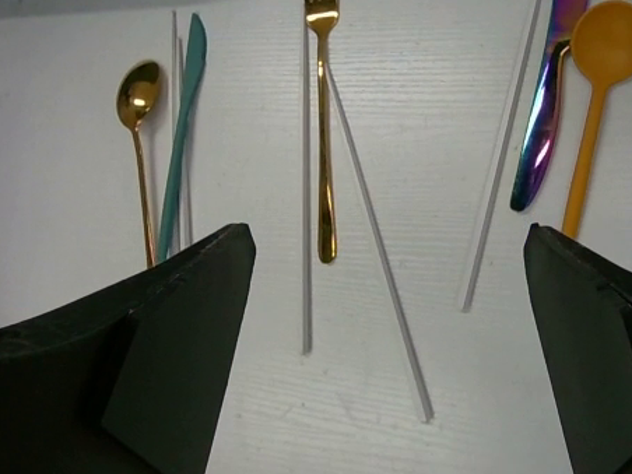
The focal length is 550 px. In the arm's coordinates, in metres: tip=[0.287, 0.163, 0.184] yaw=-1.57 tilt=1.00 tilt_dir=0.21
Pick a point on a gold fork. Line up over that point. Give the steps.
Gold fork: pixel (320, 106)
Going straight down, the gripper lands at: (487, 227)
Offset right in the picture ≈ -0.106 m
Offset up in the picture ≈ 0.078 m
Picture right, in the arm's axes = (cos(yaw), sin(yaw)) = (cos(-1.57), sin(-1.57)) = (0.001, -1.000)
Picture up, in the arm's axes = (-sin(yaw), cos(yaw)) = (1.000, 0.001)
Move = offset right * picture right + offset up * picture up = -0.106 * (0.001, -1.000) + 0.078 * (1.000, 0.001) = (0.078, 0.106) m
New position = tip + move = (0.287, 0.163) + (0.078, 0.106) = (0.365, 0.269) m
Distance to move = sqrt(0.078^2 + 0.106^2) = 0.132 m
Lined up to begin with (within 0.02 m)? 0.132 >= 0.02, so no
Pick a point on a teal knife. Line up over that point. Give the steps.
Teal knife: pixel (183, 129)
Going straight down, the gripper lands at: (487, 227)
Offset right in the picture ≈ -0.214 m
Offset up in the picture ≈ 0.069 m
Picture right, in the arm's axes = (cos(yaw), sin(yaw)) = (cos(-1.57), sin(-1.57)) = (0.001, -1.000)
Picture up, in the arm's axes = (-sin(yaw), cos(yaw)) = (1.000, 0.001)
Move = offset right * picture right + offset up * picture up = -0.214 * (0.001, -1.000) + 0.069 * (1.000, 0.001) = (0.069, 0.214) m
New position = tip + move = (0.287, 0.163) + (0.069, 0.214) = (0.356, 0.377) m
Distance to move = sqrt(0.069^2 + 0.214^2) = 0.225 m
Lined up to begin with (within 0.02 m)? 0.225 >= 0.02, so no
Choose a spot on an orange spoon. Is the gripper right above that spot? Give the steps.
Orange spoon: pixel (600, 79)
Going straight down, the gripper lands at: (487, 227)
Offset right in the picture ≈ 0.065 m
Offset up in the picture ≈ 0.082 m
Picture right, in the arm's axes = (cos(yaw), sin(yaw)) = (cos(-1.57), sin(-1.57)) = (0.001, -1.000)
Picture up, in the arm's axes = (-sin(yaw), cos(yaw)) = (1.000, 0.001)
Move = offset right * picture right + offset up * picture up = 0.065 * (0.001, -1.000) + 0.082 * (1.000, 0.001) = (0.082, -0.065) m
New position = tip + move = (0.287, 0.163) + (0.082, -0.065) = (0.369, 0.098) m
Distance to move = sqrt(0.082^2 + (-0.065)^2) = 0.105 m
Lined up (within 0.02 m)? 0.105 >= 0.02, so no
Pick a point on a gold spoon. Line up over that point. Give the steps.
Gold spoon: pixel (139, 106)
Going straight down, the gripper lands at: (487, 227)
Offset right in the picture ≈ -0.252 m
Offset up in the picture ≈ 0.087 m
Picture right, in the arm's axes = (cos(yaw), sin(yaw)) = (cos(-1.57), sin(-1.57)) = (0.001, -1.000)
Picture up, in the arm's axes = (-sin(yaw), cos(yaw)) = (1.000, 0.001)
Move = offset right * picture right + offset up * picture up = -0.252 * (0.001, -1.000) + 0.087 * (1.000, 0.001) = (0.087, 0.252) m
New position = tip + move = (0.287, 0.163) + (0.087, 0.252) = (0.374, 0.415) m
Distance to move = sqrt(0.087^2 + 0.252^2) = 0.267 m
Lined up to begin with (within 0.02 m)? 0.267 >= 0.02, so no
